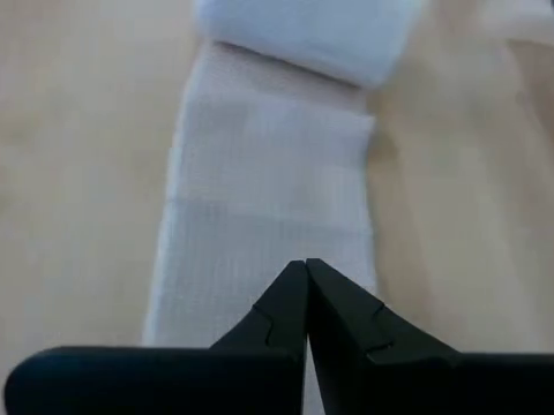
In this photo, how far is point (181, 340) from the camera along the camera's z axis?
0.116m

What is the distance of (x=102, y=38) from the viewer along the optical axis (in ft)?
0.516

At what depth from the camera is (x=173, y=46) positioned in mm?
165

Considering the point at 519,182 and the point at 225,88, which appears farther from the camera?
the point at 519,182

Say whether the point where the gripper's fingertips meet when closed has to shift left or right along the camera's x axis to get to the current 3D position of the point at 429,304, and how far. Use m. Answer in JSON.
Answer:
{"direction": "right", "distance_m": 0.051}

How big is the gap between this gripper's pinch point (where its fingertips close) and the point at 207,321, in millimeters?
36

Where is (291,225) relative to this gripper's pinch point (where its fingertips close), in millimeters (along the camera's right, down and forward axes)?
(-2, -13, 32)

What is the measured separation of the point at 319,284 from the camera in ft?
0.282

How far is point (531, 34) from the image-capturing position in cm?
23.7

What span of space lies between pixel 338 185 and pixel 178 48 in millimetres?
93

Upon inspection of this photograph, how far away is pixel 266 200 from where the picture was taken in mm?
144

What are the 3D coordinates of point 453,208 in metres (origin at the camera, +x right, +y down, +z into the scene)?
(0.077, 0.000, 0.166)

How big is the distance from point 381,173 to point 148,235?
0.100 metres

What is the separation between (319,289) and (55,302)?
0.084 m

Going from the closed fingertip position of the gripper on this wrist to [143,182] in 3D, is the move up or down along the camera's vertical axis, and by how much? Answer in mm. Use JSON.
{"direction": "up", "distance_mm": 29}

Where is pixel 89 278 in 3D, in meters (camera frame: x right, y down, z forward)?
(-0.060, 0.023, 0.118)

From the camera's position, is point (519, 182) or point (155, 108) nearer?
point (155, 108)

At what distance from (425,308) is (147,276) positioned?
0.337 ft

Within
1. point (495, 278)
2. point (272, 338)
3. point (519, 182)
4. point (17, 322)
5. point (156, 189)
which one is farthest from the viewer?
point (519, 182)

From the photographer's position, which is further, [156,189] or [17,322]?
[156,189]

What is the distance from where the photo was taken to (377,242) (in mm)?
150

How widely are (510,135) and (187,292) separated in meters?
0.179

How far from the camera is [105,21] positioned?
16.1cm

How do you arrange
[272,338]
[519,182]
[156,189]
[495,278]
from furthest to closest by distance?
[519,182] → [495,278] → [156,189] → [272,338]

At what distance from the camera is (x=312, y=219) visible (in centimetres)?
14.5

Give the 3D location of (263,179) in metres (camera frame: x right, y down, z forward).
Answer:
(-0.005, -0.011, 0.147)
